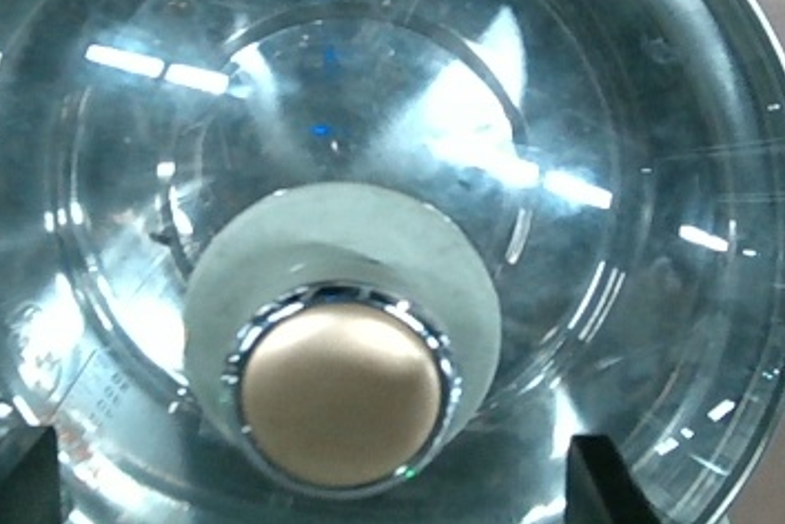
the tan knob width (real) (millimetres)	35
distance from camera to the tan knob (millimetres)	151
